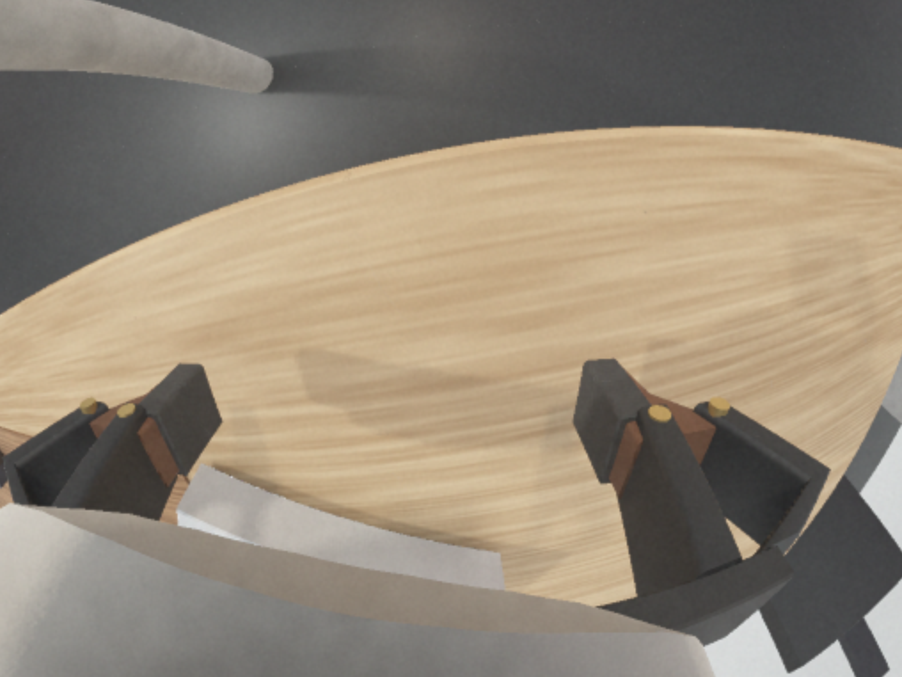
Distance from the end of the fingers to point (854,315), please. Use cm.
21.3 centimeters.
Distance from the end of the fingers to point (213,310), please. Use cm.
5.8 centimeters.
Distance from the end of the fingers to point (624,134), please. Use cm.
8.8 centimeters.
